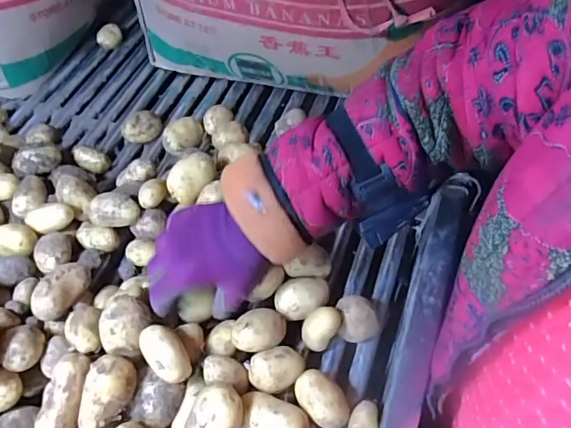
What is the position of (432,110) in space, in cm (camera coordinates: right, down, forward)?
(11.0, -7.8, 36.1)

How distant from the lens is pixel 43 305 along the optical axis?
0.444 m

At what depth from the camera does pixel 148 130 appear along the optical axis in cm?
63.1

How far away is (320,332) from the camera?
1.454ft

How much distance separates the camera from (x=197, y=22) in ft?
1.931

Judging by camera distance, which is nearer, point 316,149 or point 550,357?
point 550,357

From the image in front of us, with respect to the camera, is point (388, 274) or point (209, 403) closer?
point (209, 403)

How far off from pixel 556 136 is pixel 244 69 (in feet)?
1.573

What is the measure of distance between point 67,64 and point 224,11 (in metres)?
0.326

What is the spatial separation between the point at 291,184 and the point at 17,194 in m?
0.333

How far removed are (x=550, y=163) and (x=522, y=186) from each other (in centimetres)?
2.3

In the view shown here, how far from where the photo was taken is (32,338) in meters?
0.430

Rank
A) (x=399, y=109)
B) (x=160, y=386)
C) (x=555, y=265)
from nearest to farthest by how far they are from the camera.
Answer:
(x=555, y=265), (x=399, y=109), (x=160, y=386)

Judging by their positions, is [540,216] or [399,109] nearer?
[540,216]

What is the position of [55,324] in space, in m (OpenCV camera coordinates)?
(-0.221, 0.106, 0.461)

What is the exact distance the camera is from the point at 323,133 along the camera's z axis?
1.281 ft

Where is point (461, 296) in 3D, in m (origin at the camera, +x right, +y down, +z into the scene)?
(0.113, 0.053, 0.311)

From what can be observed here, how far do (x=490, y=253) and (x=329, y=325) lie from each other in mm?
206

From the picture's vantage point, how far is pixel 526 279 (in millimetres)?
236

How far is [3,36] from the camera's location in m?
0.642

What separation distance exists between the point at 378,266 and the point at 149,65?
47.4 cm

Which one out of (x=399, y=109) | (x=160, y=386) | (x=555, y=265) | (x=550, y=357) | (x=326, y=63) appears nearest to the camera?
(x=555, y=265)

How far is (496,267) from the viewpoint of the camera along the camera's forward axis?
0.869 ft
